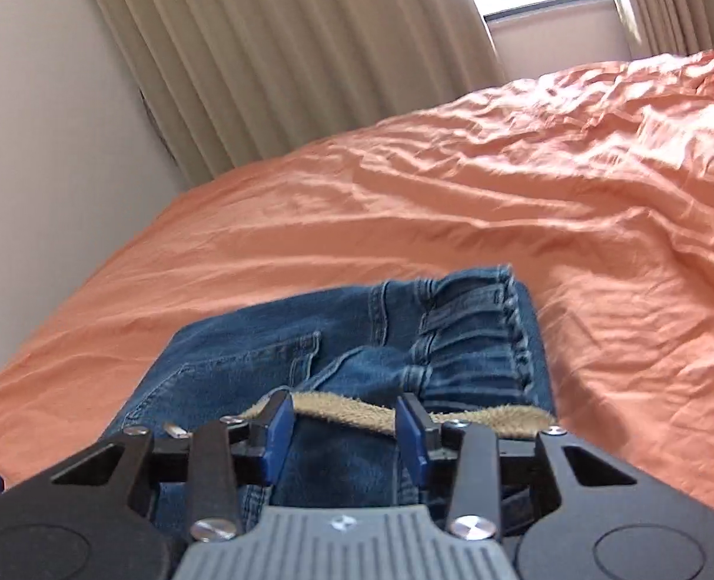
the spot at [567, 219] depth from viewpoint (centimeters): 35
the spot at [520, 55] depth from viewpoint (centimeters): 140
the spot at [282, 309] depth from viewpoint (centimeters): 33
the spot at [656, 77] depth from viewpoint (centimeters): 60
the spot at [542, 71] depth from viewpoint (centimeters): 141
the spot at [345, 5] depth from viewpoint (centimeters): 132
